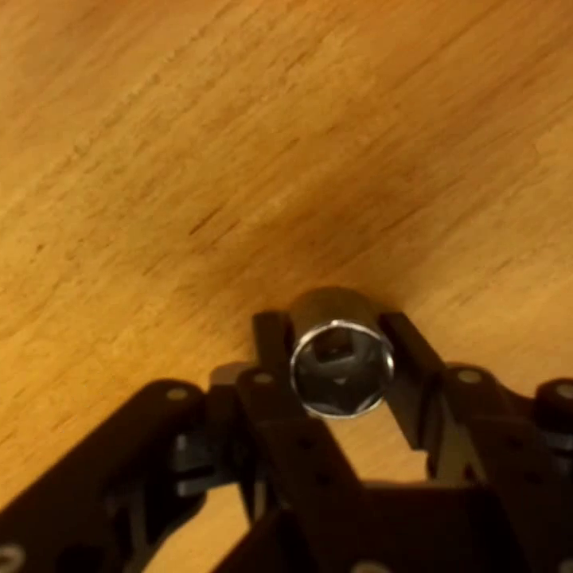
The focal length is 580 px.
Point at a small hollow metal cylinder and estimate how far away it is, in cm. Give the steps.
Pixel: (341, 355)
Opposite edges: (339, 287), (343, 417)
Span in the image = √((343 - 339)² + (417 - 287)²) = 130 px
Actual span ≈ 3.5 cm
Depth = focal length · actual span / span in the image = 580 · 3.5 / 130 = 15.6 cm
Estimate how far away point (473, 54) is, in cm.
14.4
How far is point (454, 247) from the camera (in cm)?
15.9
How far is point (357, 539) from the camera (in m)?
0.073
